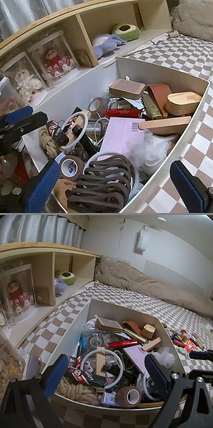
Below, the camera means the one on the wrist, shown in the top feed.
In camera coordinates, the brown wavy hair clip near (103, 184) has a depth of 5.1 inches.
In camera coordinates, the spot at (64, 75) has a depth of 22.7 inches.
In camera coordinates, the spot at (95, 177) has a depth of 5.6 inches.
